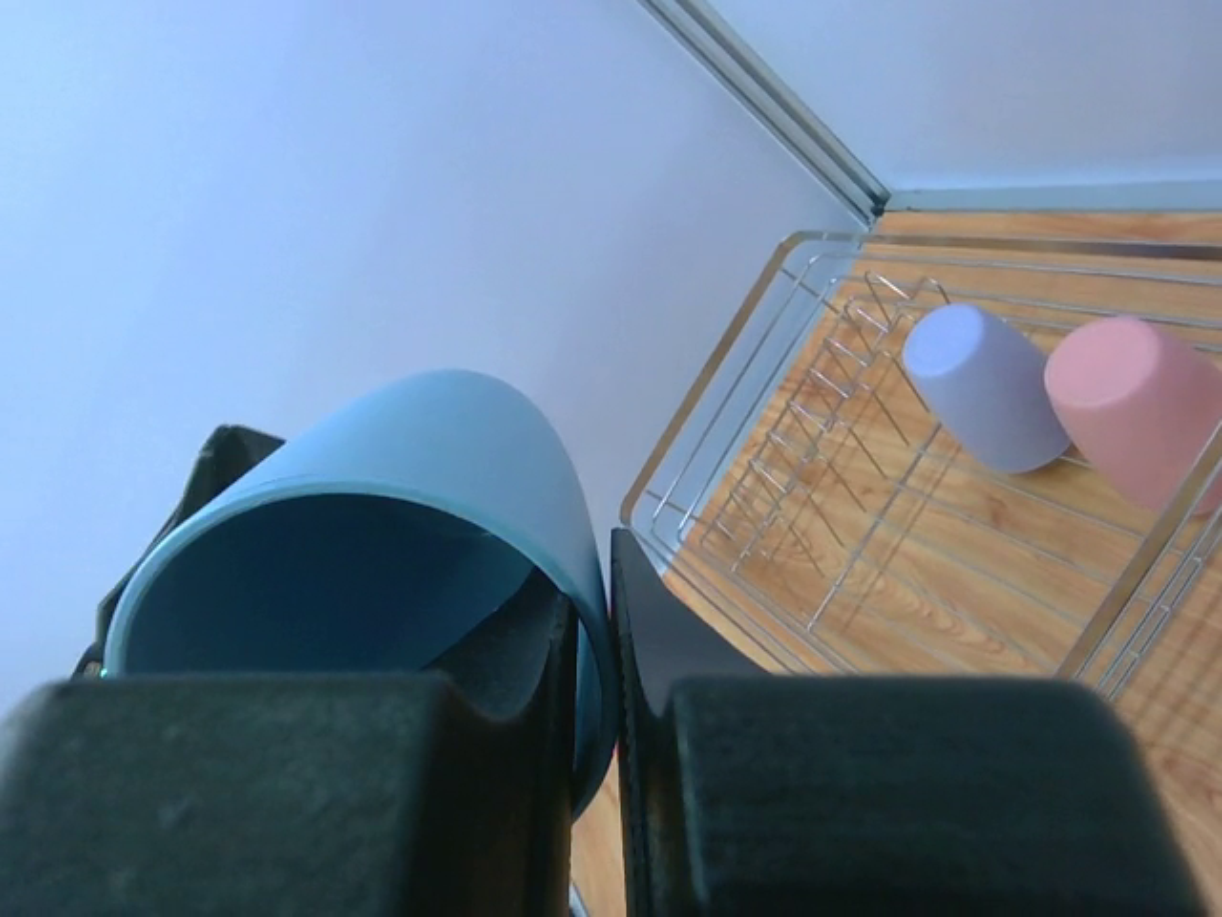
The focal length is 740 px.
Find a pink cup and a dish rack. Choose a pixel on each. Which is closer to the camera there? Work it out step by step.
Pink cup: at (1135, 396), depth ≈ 33.6 cm
Dish rack: at (804, 495), depth ≈ 65.8 cm
Compare the depths: 33.6 < 65.8
Closer: pink cup
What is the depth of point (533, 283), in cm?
70.2
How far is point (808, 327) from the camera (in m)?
0.765
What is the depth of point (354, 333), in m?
0.655
